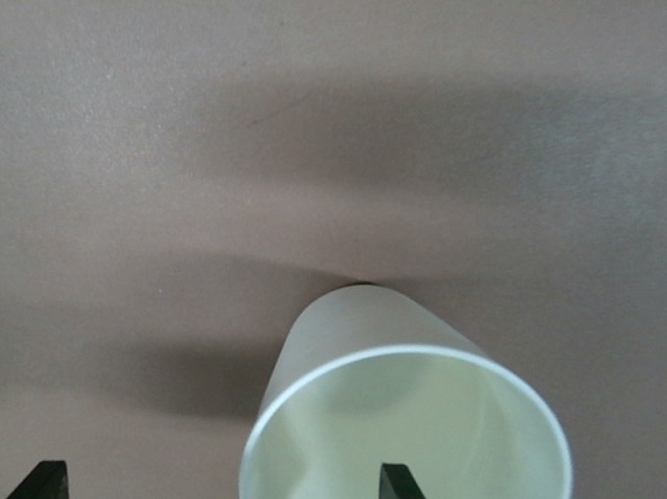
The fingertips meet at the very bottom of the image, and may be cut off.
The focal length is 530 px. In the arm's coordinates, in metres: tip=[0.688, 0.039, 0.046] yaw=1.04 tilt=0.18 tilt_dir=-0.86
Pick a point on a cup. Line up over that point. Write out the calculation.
Cup: pixel (360, 355)
Spot straight below the gripper: (239, 411)
Error right in the picture ≈ 0.036 m
Error up in the picture ≈ 0.059 m
Picture right, in the arm's axes = (cos(yaw), sin(yaw)) = (cos(1.04), sin(1.04)) = (0.506, 0.862)
Picture up, in the arm's axes = (-sin(yaw), cos(yaw)) = (-0.862, 0.506)
Move = error right × picture right + error up × picture up = 0.036 × (0.506, 0.862) + 0.059 × (-0.862, 0.506) = (-0.033, 0.061) m
Goal = tip + move = (0.688, 0.039) + (-0.033, 0.061) = (0.655, 0.100) m
Length of the move = √((-0.033)² + 0.061²) = 0.069 m
Lined up to begin with (within 0.02 m)? 0.069 ≥ 0.02, so no
